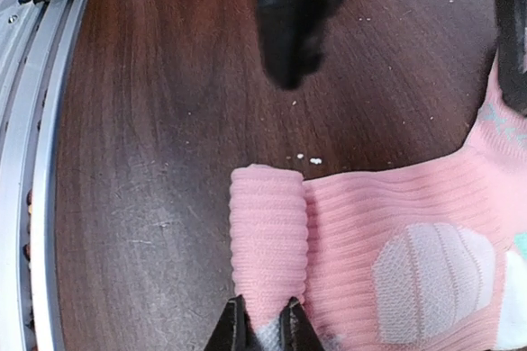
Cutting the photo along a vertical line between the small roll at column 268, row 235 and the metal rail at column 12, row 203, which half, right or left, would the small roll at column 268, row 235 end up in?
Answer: right
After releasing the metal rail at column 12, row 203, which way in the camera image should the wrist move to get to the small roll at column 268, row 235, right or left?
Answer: right
